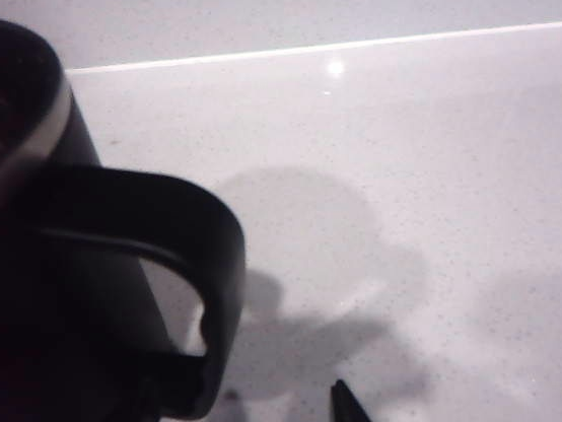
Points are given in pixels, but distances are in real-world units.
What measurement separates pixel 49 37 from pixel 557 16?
1.176ft

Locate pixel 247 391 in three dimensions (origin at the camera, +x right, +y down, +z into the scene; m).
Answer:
(-0.012, 0.062, 0.158)

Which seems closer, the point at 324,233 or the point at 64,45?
the point at 324,233

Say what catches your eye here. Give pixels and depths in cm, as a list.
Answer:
- countertop (416,158): 24.4 cm
- mug (30,281): 8.4 cm

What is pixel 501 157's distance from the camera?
0.792ft

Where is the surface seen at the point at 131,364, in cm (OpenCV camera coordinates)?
(-4.0, 4.1, 12.5)

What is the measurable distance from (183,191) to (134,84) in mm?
243

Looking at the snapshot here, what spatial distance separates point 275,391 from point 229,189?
10.7cm

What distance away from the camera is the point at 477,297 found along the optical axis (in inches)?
7.13

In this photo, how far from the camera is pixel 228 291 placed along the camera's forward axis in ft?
0.285

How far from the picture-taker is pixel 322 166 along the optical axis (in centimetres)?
24.1

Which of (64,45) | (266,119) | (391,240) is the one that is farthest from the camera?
(64,45)

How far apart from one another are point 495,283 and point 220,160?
0.146 metres

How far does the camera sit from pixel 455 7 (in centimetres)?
32.8

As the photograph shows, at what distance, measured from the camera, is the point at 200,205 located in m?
0.086

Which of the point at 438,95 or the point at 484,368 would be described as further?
the point at 438,95

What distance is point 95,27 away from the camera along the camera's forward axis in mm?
300

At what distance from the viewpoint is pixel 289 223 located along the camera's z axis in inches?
8.39
